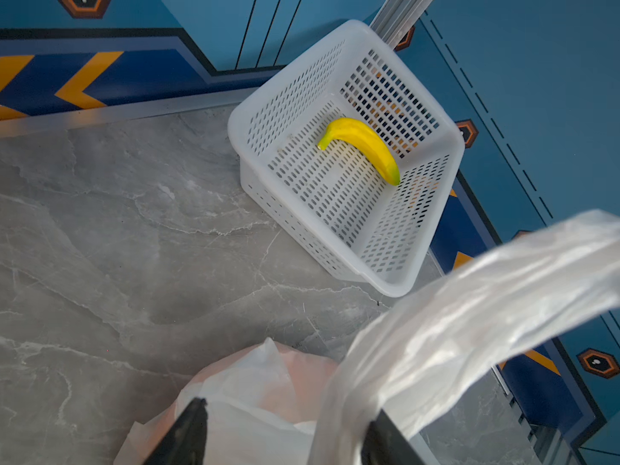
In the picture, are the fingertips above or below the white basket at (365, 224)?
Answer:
Below
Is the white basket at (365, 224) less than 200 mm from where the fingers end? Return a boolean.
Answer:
False
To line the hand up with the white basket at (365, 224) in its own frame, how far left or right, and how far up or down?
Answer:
137 mm right / 84 mm down
